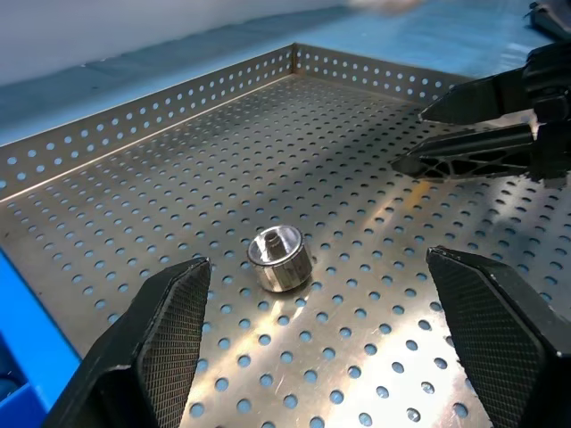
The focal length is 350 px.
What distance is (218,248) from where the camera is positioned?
23.2 cm

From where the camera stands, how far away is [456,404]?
154 millimetres

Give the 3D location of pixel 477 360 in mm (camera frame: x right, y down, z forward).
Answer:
(44, 32, 79)

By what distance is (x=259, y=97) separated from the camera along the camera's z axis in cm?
42.0

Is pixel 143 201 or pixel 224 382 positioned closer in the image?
pixel 224 382

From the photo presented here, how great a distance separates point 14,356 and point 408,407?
0.505 ft

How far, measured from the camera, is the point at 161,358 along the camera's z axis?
2.73 inches

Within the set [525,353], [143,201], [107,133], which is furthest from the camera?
[107,133]

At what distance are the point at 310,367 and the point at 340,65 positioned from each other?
1.227 feet

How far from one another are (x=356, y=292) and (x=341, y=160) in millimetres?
142

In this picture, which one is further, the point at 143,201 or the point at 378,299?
the point at 143,201

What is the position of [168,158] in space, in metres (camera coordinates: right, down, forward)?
(-0.109, -0.058, 0.321)

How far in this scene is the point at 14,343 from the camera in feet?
0.40

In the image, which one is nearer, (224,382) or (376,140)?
(224,382)

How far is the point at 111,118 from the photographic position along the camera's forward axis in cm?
32.0

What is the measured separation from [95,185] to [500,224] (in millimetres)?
314

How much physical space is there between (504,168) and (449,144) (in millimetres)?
30

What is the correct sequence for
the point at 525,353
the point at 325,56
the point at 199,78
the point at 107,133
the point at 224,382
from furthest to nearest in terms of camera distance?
1. the point at 325,56
2. the point at 199,78
3. the point at 107,133
4. the point at 224,382
5. the point at 525,353

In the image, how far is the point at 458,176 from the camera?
0.20 metres

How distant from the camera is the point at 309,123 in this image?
1.192 feet

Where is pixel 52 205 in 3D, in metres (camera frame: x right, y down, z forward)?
(-0.184, -0.013, 0.271)

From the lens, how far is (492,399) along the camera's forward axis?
0.07 m

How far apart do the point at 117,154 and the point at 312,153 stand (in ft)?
0.60
